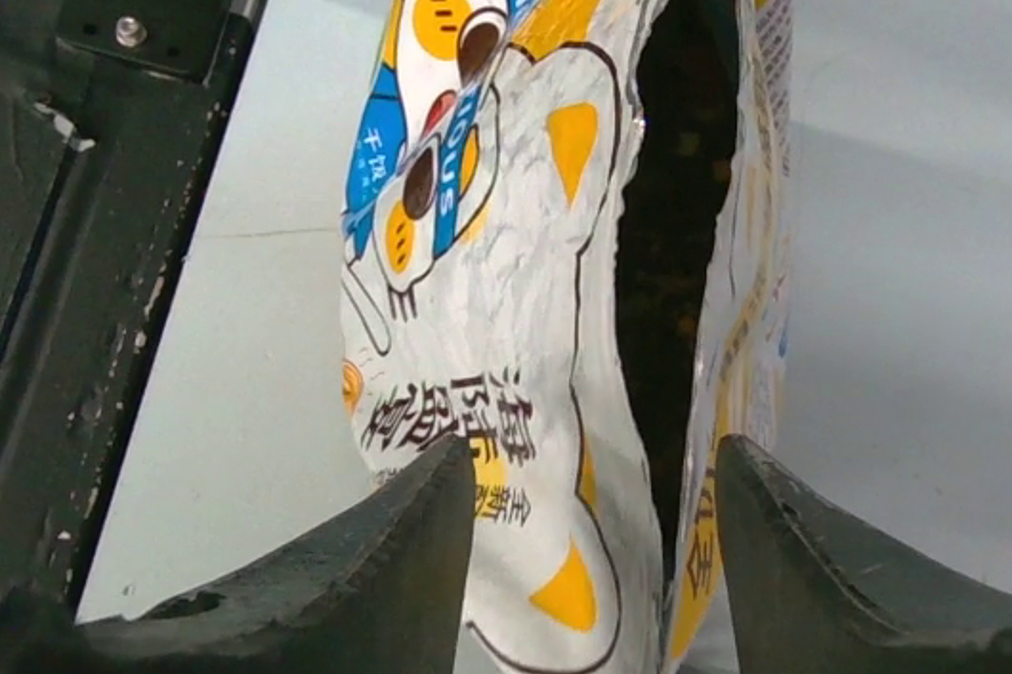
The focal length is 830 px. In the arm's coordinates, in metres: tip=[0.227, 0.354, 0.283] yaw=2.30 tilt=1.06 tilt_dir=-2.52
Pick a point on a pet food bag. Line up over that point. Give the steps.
Pet food bag: pixel (501, 130)
Going straight down, the gripper lands at: (573, 455)
Offset right in the picture ≈ -0.014 m
Offset up in the picture ≈ 0.079 m
Picture right, in the arm's axes = (cos(yaw), sin(yaw)) = (cos(2.30), sin(2.30)) = (-0.666, 0.746)
Picture up, in the arm's axes = (-sin(yaw), cos(yaw)) = (-0.746, -0.666)
Move = offset right × picture right + offset up × picture up = -0.014 × (-0.666, 0.746) + 0.079 × (-0.746, -0.666) = (-0.050, -0.063) m
New position = tip + move = (0.227, 0.354) + (-0.050, -0.063) = (0.177, 0.291) m
Length of the move = √((-0.050)² + (-0.063)²) = 0.080 m
Already lined up (within 0.02 m)? 0.080 ≥ 0.02, so no
